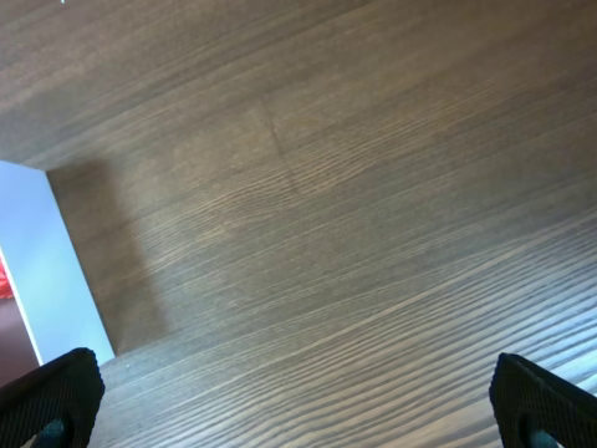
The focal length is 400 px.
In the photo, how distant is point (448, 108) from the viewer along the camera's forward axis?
0.366 metres

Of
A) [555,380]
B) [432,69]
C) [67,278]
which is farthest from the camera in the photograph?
[432,69]

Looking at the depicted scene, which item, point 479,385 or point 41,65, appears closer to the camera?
point 479,385

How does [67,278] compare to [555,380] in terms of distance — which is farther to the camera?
[67,278]

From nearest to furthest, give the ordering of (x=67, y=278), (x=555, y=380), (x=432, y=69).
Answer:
(x=555, y=380) < (x=67, y=278) < (x=432, y=69)

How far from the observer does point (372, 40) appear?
372 millimetres

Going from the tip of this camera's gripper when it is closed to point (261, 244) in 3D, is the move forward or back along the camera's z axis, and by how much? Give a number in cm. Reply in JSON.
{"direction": "forward", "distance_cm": 27.4}

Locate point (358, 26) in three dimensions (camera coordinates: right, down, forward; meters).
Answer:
(0.056, -0.183, 0.374)

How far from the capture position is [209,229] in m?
0.372

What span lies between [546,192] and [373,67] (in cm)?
19.1

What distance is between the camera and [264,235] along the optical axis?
0.369 metres

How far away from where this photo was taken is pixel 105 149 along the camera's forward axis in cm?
38.0

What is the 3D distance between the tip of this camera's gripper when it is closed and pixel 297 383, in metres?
0.289

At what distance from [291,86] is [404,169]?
130 mm

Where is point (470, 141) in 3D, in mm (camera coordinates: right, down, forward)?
(155, -75, 364)

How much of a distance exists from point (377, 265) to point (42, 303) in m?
0.274

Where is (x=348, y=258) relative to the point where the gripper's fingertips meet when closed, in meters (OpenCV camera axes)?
(0.046, -0.004, 0.270)

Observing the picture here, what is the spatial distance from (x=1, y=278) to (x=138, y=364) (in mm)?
135

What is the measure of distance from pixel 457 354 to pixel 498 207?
13.5 centimetres

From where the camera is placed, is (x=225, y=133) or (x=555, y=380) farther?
(x=225, y=133)

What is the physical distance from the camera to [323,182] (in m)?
0.369

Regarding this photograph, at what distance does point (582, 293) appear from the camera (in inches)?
13.91

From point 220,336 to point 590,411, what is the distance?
33.2cm

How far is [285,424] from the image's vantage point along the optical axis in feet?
1.185

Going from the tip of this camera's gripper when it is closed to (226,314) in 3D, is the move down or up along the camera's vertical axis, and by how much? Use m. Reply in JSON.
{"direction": "down", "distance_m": 0.048}

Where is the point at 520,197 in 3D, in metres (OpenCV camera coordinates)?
(0.198, -0.024, 0.359)

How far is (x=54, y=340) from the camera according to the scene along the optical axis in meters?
0.299
